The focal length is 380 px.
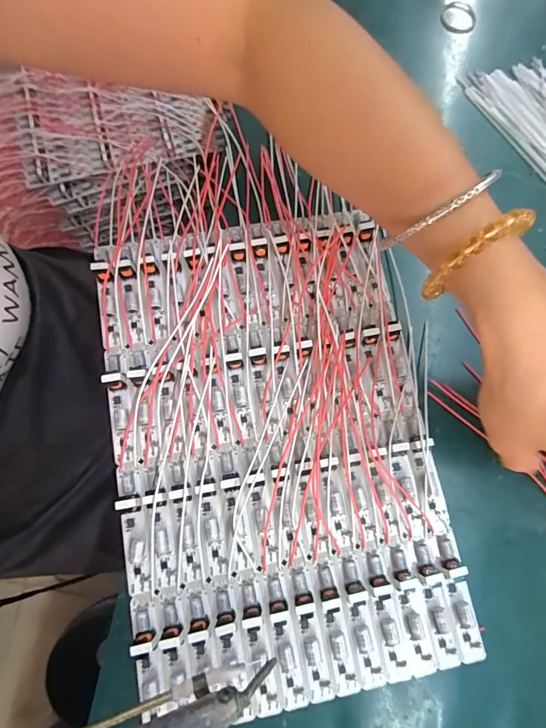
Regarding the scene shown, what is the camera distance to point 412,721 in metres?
0.19

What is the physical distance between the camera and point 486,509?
0.736 feet

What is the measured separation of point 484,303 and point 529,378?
38 mm

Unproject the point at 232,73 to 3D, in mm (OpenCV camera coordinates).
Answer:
(-19, -149, 217)

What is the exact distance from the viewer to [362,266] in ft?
0.91

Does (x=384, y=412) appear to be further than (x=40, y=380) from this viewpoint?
No

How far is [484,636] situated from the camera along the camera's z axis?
203 millimetres

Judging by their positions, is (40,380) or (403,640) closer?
(403,640)

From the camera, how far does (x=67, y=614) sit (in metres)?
0.83

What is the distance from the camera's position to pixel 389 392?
9.71 inches

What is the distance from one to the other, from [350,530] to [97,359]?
0.835 ft

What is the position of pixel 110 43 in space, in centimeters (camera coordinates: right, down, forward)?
(-7.8, -15.6, 21.1)

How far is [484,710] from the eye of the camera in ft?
0.64

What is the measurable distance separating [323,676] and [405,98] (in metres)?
0.30

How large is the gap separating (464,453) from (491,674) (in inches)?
4.97

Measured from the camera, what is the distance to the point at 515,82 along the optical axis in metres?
0.31

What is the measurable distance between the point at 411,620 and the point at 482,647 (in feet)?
0.15

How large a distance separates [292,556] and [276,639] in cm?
4.5

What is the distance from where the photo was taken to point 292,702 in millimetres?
197

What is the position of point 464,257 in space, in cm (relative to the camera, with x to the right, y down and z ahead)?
(8.2, -4.3, 16.0)

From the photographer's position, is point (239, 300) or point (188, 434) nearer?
point (188, 434)
